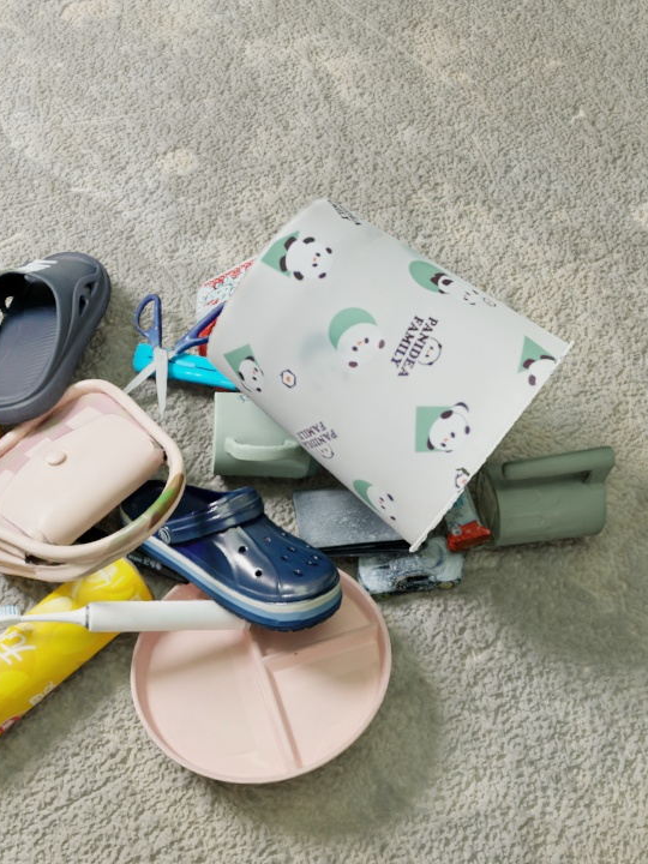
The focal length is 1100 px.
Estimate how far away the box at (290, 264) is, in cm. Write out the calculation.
Endpoints: (339, 207), (216, 330)
Real size ≈ 18.1 cm
Size in the image = √((339 − 216)² + (330 − 207)²) = 174 px
Depth = focal length × real size / size in the image = 1100 × 18.1 / 174 = 114.4 cm
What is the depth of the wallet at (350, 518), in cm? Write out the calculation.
Endpoints: (294, 493), (408, 549)
Real size ≈ 12.2 cm
Size in the image = √((408 − 294)² + (549 − 493)²) = 127 px
Depth = focal length × real size / size in the image = 1100 × 12.2 / 127 = 105.7 cm
